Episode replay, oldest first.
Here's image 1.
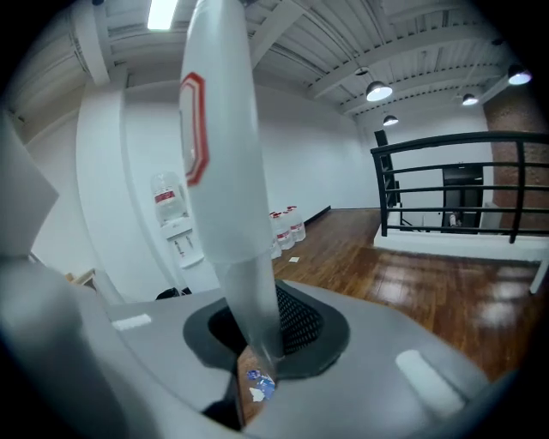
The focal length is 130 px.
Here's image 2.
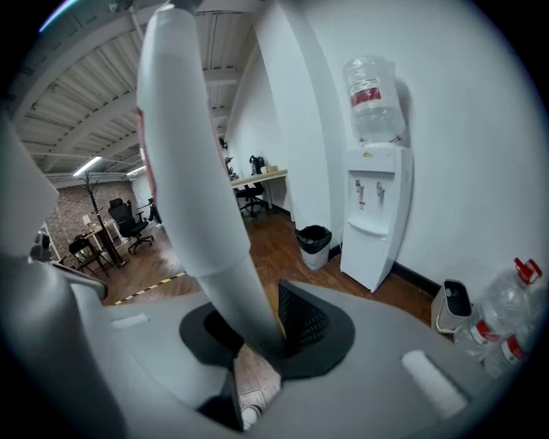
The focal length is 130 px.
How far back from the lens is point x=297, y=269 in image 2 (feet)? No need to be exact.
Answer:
approximately 3 feet
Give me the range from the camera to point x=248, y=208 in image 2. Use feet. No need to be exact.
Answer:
approximately 10 feet
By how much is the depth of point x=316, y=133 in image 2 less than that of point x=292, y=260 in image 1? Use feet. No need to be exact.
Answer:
2 feet
